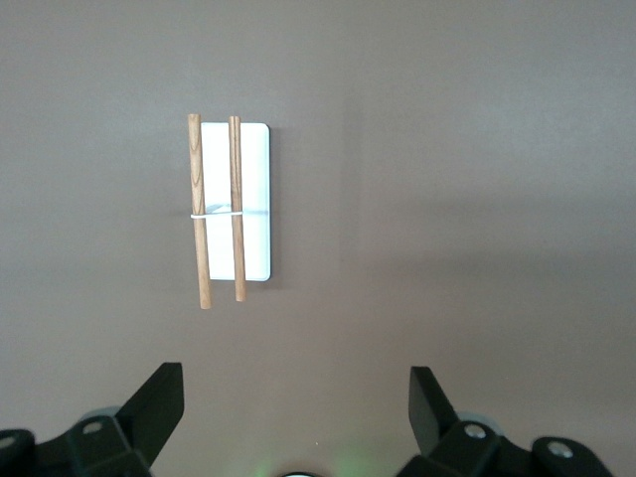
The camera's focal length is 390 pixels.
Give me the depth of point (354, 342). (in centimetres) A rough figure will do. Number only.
63

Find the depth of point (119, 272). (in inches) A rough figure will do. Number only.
25

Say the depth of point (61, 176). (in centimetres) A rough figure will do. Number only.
60

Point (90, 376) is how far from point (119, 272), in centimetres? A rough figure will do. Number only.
20

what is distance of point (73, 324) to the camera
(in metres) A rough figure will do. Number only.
0.65

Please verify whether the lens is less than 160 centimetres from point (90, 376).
yep

